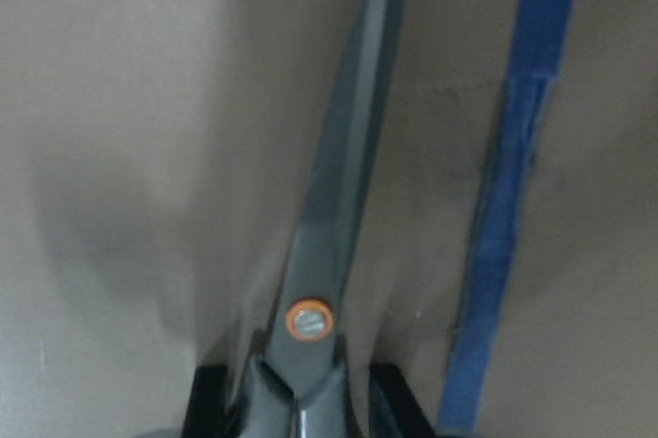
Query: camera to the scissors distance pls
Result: 12.3cm
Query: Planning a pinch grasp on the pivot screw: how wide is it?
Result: 1.0cm
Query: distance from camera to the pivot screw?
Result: 13.5cm
